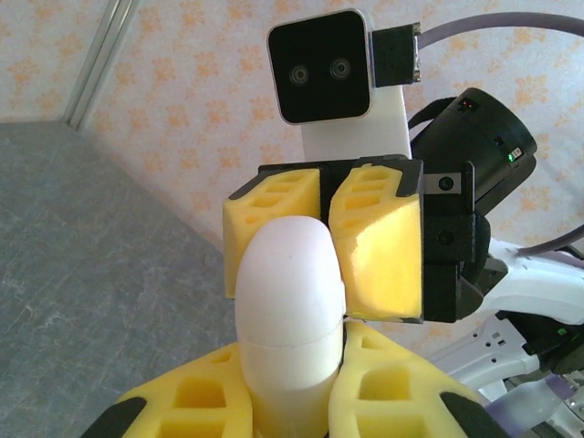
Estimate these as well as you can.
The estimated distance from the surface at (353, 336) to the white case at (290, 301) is 1.0 inches.
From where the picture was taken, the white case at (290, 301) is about 2.4 inches away.
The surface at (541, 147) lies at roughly 24.0 inches from the camera.
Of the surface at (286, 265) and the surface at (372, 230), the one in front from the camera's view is the surface at (286, 265).
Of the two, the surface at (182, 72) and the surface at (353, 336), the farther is the surface at (182, 72).
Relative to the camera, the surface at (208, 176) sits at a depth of 30.7 inches.
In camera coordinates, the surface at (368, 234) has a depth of 3.4 inches.
